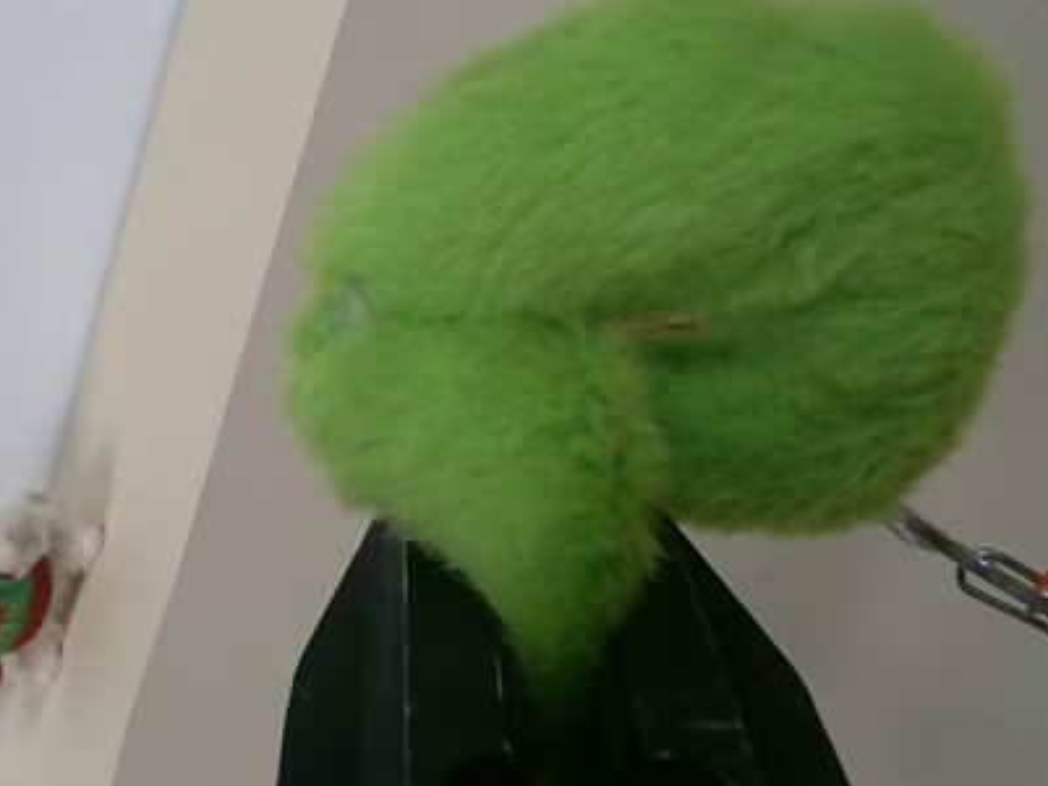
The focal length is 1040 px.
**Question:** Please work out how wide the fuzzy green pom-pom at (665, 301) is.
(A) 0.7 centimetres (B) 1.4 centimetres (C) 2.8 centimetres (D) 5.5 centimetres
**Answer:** D

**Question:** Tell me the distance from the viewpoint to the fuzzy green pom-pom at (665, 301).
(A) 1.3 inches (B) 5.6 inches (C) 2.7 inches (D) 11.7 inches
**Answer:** C

